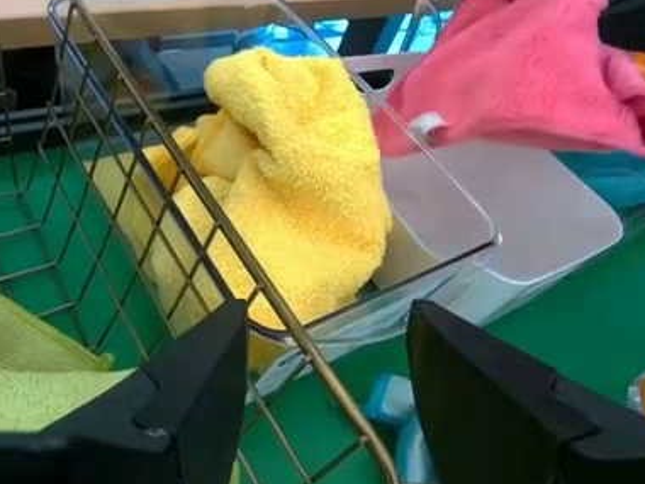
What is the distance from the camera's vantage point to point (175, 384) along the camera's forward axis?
0.07m

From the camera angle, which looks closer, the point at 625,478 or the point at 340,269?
the point at 625,478

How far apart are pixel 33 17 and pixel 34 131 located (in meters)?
0.12

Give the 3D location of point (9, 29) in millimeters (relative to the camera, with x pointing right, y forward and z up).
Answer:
(-232, 379, 158)

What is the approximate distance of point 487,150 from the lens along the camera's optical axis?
421mm

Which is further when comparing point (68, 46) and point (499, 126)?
point (499, 126)

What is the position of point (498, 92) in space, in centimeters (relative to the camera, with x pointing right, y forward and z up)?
(9.9, 32.3, 8.5)

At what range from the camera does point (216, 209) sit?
0.19 m

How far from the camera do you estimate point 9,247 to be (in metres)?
0.29

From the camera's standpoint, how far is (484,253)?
0.27m

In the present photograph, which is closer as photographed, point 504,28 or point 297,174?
point 297,174

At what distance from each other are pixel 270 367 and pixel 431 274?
0.266 feet

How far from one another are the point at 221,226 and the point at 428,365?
111 millimetres

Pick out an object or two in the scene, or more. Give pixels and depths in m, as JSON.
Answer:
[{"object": "white bin", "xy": [532, 214], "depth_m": 0.405}, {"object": "yellow towel", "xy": [291, 174], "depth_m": 0.257}]

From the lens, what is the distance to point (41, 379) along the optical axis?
0.661 ft

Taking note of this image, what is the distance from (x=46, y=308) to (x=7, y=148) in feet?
0.37

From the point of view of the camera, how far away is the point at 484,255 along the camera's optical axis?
27.4 cm

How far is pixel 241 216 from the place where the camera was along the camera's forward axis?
26.3cm
